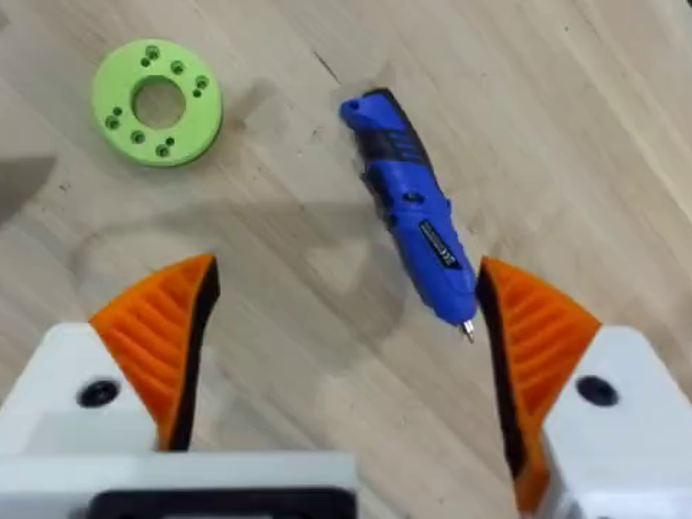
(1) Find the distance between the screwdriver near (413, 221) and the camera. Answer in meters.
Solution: Approximately 0.385 meters.
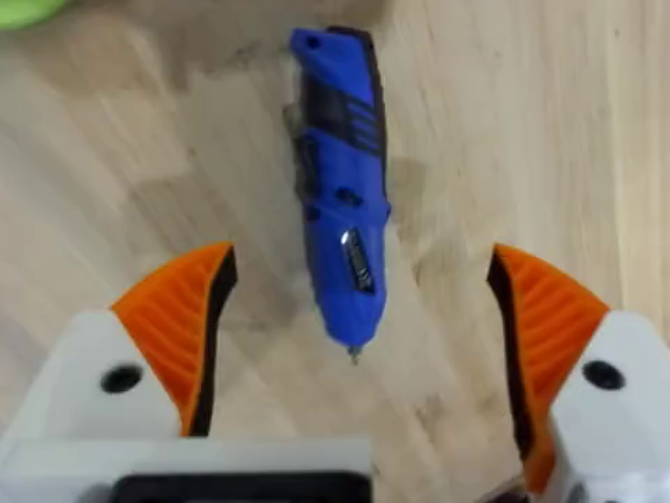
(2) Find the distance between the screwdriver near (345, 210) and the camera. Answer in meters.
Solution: Approximately 0.294 meters.
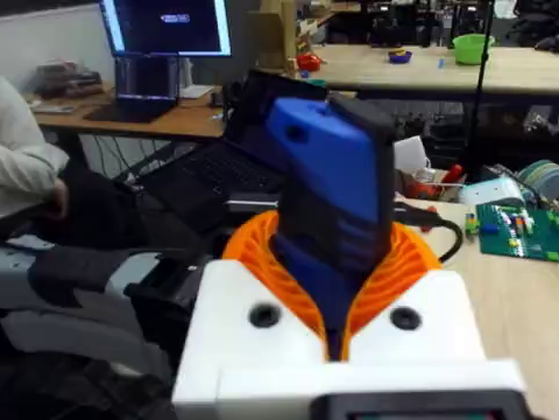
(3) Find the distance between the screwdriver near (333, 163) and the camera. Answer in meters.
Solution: Approximately 0.149 meters.
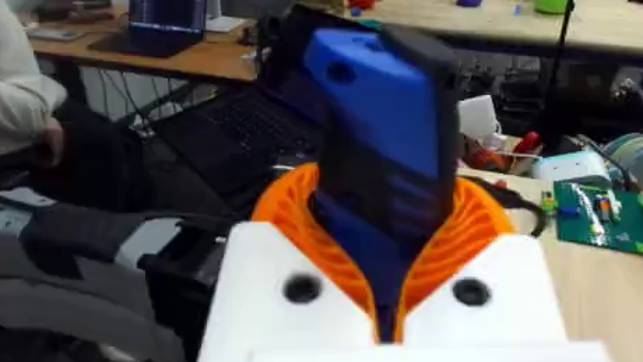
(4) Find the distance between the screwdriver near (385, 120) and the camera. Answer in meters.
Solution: Approximately 0.150 meters.
